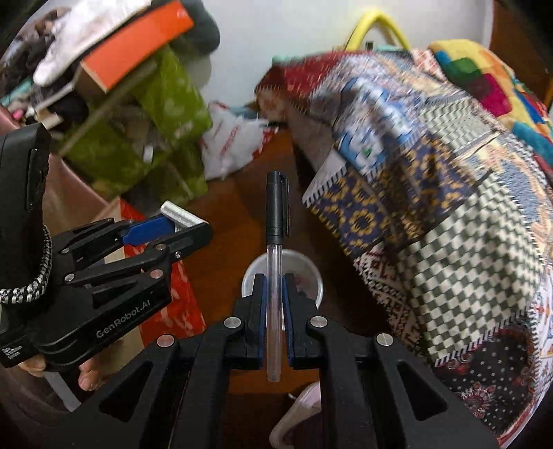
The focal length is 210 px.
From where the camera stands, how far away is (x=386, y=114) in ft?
0.74

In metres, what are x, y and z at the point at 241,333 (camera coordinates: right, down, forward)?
(-0.011, 0.040, 0.074)

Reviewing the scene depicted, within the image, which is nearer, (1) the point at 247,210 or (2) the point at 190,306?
(2) the point at 190,306

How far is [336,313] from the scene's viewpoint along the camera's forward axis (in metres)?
0.58

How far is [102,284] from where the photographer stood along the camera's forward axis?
0.09 m

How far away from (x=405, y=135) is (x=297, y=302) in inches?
10.30

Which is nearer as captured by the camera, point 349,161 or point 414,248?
point 414,248

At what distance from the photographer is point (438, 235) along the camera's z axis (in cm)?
20.7

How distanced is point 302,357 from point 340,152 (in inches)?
10.99

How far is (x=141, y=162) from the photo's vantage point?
0.52m

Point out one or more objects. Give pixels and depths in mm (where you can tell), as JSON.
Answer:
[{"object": "black cap", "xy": [275, 242], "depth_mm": 124}, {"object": "orange box", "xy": [135, 45]}, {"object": "patterned patchwork blanket", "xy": [449, 207], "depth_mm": 197}, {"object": "white plastic bag", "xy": [232, 138], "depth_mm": 767}]

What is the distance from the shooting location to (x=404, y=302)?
26.5cm

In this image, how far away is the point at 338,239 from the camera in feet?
1.12

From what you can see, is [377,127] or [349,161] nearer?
[377,127]

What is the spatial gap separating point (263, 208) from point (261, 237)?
0.375 feet

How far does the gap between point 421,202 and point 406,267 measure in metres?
0.09

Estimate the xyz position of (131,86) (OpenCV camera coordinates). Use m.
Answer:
(-0.317, -0.325, 0.327)

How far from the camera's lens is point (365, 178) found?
0.929 feet
